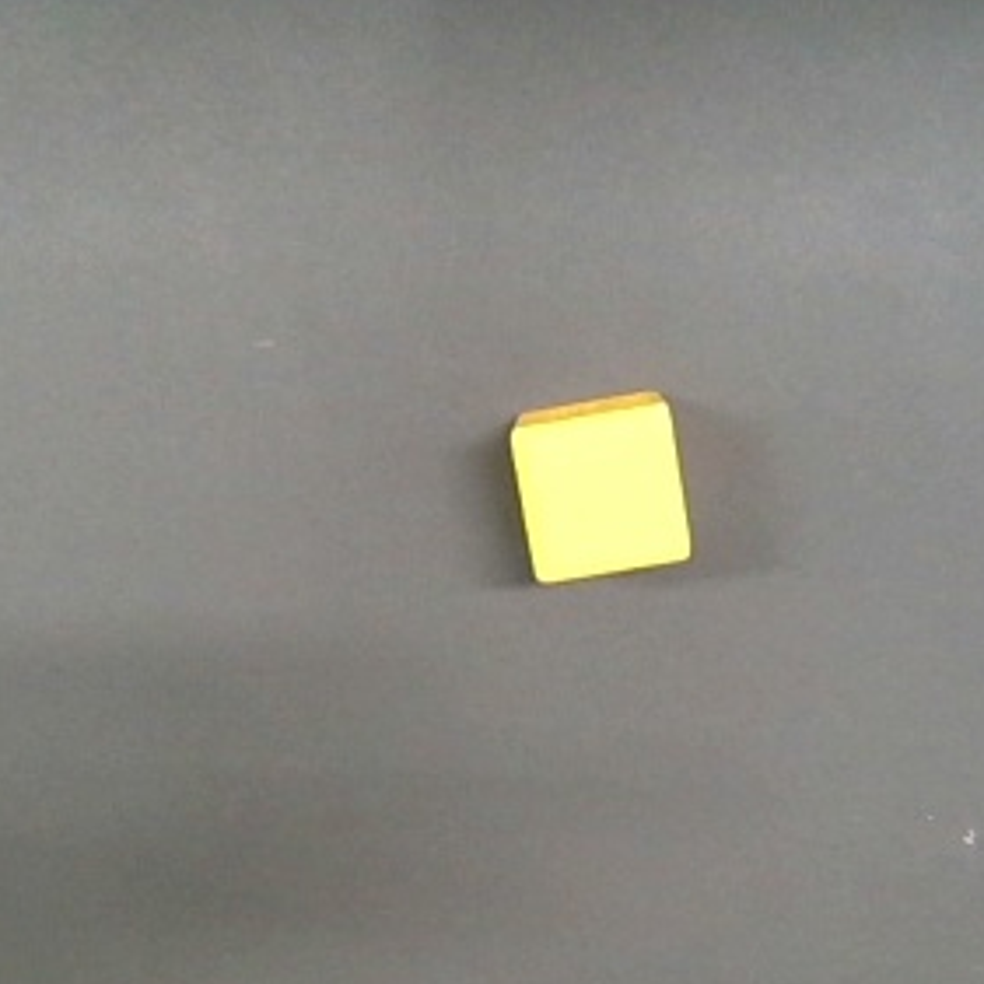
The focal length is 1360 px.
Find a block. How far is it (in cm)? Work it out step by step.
Pixel: (600, 484)
Edges: (585, 399), (615, 575)
Span in pixels = √((615 - 585)² + (575 - 399)²) = 179 px
Physical span ≈ 5.6 cm
Depth = focal length × physical span / span in pixels = 1360 × 5.6 / 179 = 42.5 cm
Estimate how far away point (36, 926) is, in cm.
51.4
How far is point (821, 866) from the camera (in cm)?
49.3
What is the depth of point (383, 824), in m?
0.498
